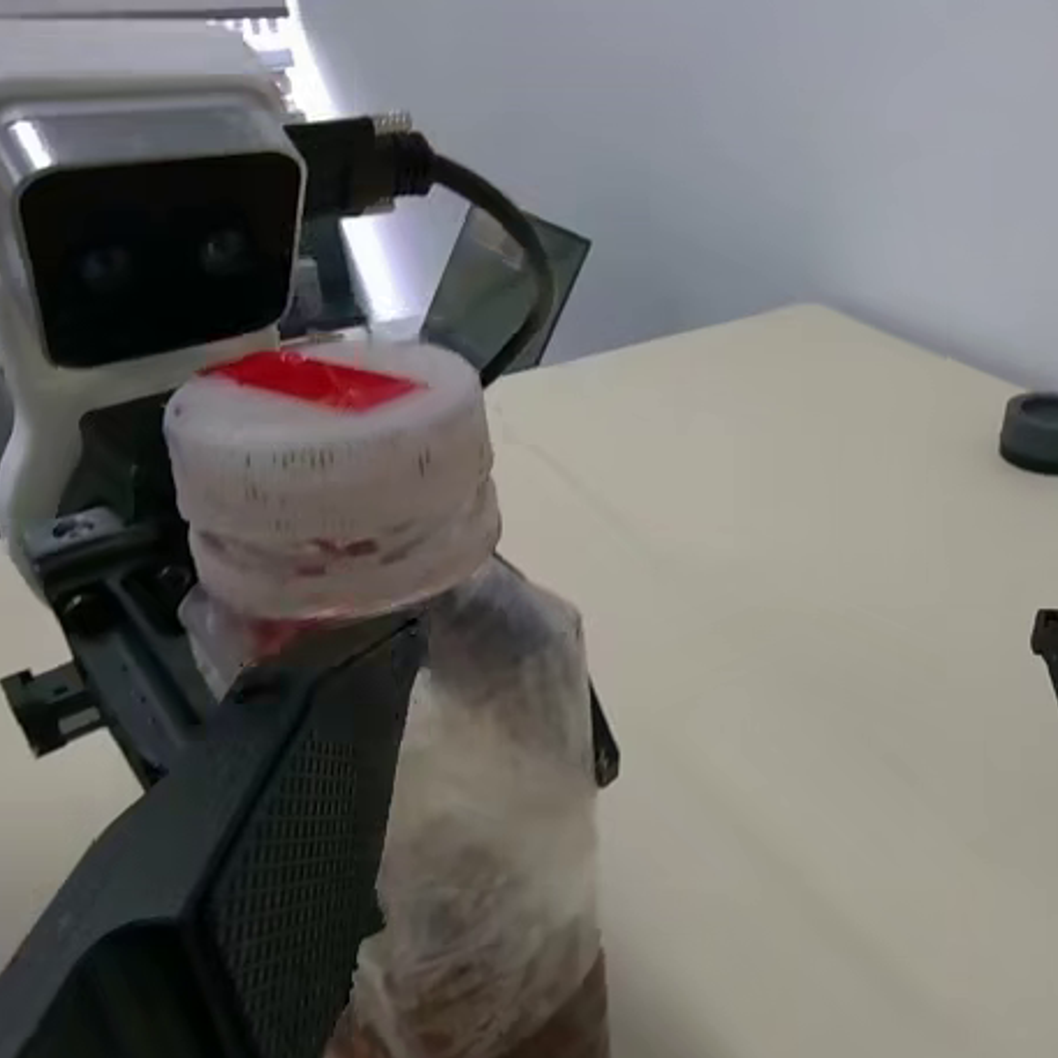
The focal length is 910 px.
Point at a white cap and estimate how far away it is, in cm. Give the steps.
Location: (329, 464)
Endpoints: (178, 500), (491, 462)
Size in pixels = √((491 − 178)² + (500 − 462)²) = 315 px
Physical size ≈ 3.9 cm
Distance from the camera = focal length × physical size ÷ size in pixels = 910 × 3.9 ÷ 315 = 11.3 cm
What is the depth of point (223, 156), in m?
0.137
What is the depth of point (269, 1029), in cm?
6.4
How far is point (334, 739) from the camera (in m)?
0.077
